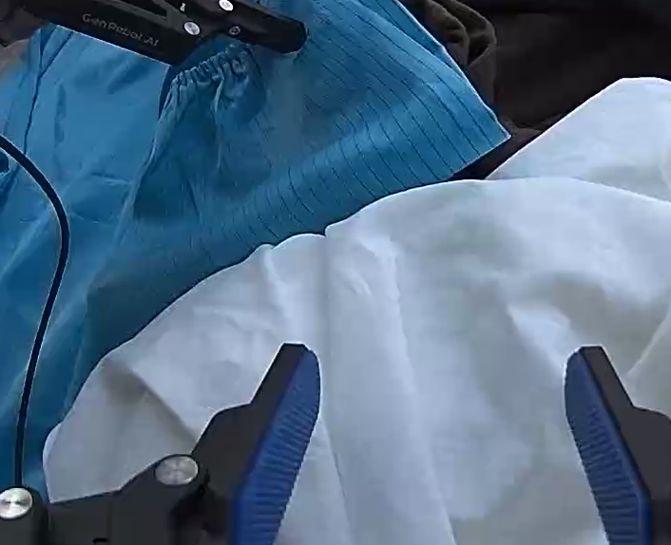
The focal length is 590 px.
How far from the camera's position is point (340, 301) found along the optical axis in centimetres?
15.9

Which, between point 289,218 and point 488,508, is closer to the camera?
point 488,508

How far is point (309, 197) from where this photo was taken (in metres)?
0.213

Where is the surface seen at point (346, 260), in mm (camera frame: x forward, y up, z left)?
(167, 3, -3)

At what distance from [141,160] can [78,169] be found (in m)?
0.063

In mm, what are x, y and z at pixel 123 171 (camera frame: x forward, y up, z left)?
(421, 72, 164)

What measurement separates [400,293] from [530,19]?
27.8 centimetres

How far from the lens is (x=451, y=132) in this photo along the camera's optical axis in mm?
192

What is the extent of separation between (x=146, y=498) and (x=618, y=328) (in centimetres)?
11.9

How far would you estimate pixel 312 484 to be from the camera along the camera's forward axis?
13.2 centimetres

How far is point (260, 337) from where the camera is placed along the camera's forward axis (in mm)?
157

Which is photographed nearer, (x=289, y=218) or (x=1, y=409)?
(x=289, y=218)

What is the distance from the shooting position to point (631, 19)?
30.6 centimetres

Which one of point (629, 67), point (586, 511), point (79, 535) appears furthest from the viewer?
point (629, 67)

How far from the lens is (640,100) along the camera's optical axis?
199 mm

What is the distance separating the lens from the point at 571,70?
33.2cm

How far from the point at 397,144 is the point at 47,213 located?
327mm

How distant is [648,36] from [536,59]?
0.248 ft

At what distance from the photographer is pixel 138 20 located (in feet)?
0.649

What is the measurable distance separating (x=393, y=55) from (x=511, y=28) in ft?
0.645

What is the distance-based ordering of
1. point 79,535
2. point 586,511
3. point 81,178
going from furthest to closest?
point 81,178
point 586,511
point 79,535

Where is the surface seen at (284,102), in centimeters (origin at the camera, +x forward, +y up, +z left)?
(23.4, 6.9, 2.2)
